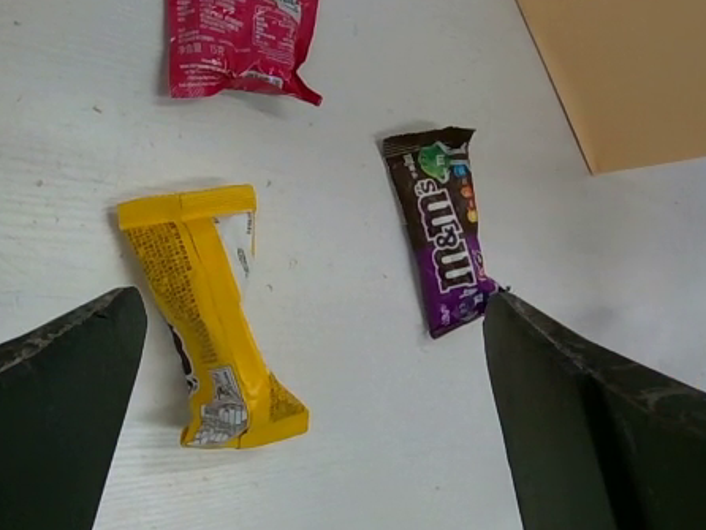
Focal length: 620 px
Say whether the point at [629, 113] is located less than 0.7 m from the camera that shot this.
Yes.
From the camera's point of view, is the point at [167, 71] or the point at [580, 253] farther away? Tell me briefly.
The more distant is the point at [580, 253].
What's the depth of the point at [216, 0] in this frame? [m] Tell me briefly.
Its depth is about 0.303 m.
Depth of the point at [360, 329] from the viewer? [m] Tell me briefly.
Roughly 0.367 m.
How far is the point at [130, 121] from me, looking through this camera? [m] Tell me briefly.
Its depth is about 0.286 m.
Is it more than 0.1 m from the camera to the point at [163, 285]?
Yes.
